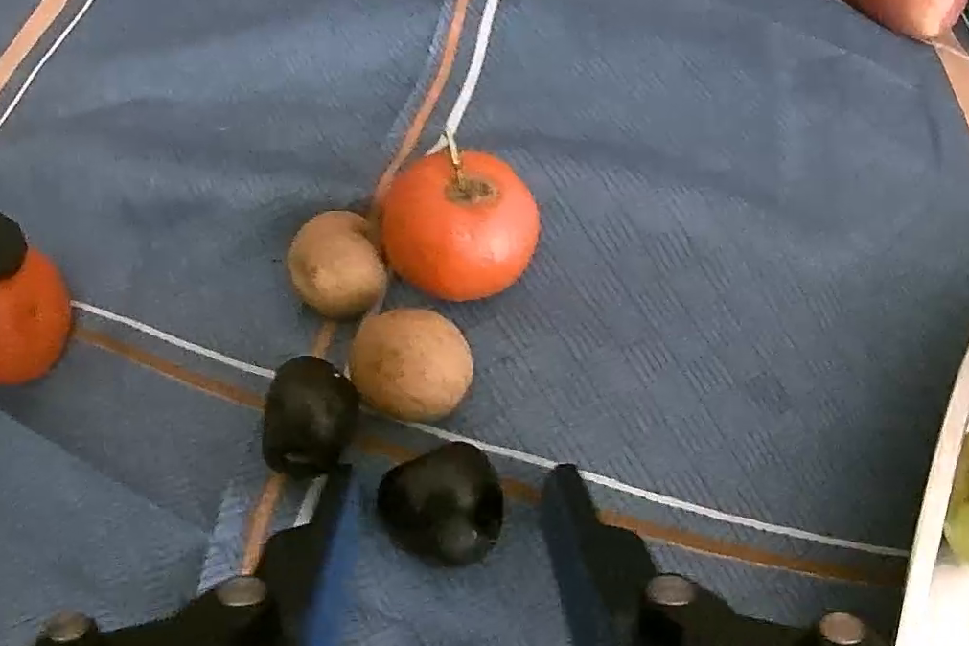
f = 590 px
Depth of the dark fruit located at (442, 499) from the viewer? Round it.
Estimated at 11 centimetres.
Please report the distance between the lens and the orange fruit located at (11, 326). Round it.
It's about 12 centimetres away.
